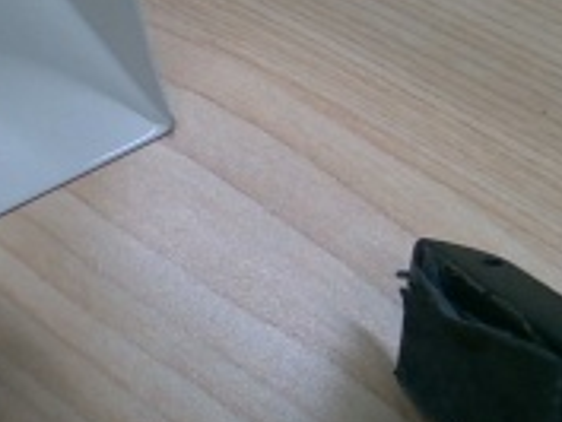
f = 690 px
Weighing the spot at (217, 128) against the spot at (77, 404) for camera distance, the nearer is the spot at (77, 404).
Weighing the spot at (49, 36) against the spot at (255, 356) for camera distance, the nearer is the spot at (255, 356).
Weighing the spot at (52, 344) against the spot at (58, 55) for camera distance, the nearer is the spot at (52, 344).
